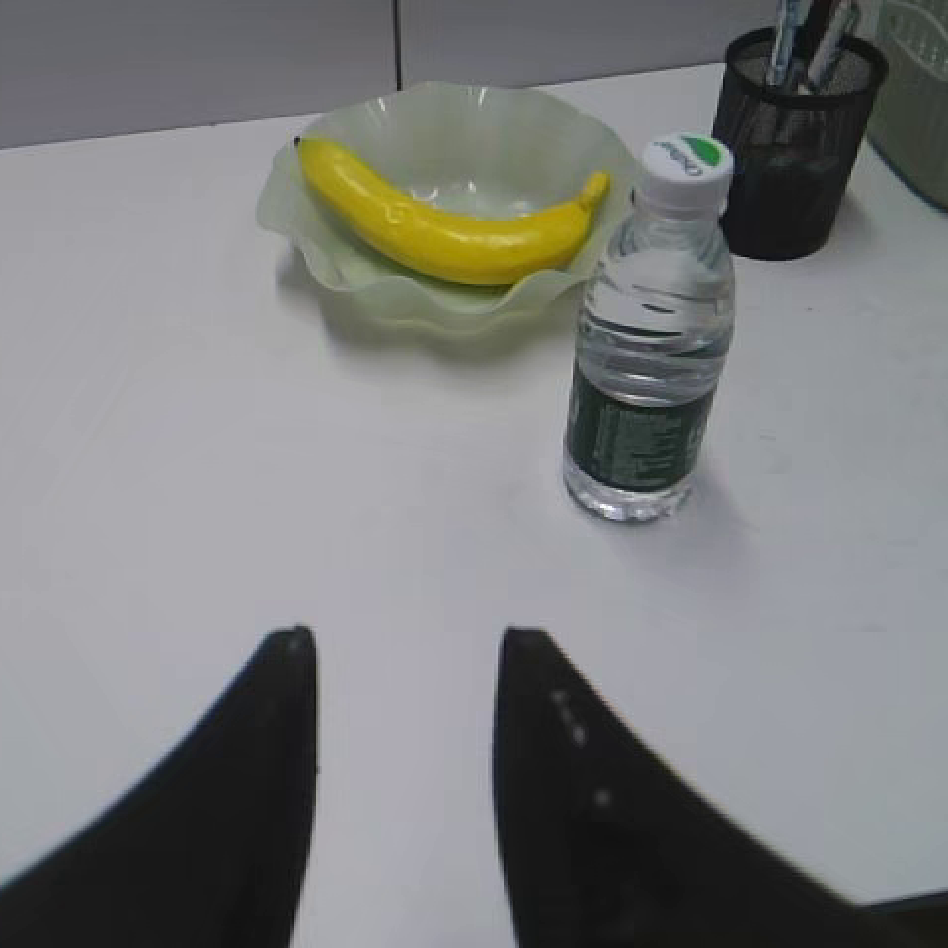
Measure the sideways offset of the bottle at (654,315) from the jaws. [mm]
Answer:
From here, 96 mm right.
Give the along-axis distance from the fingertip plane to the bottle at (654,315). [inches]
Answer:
10.0 in ahead.
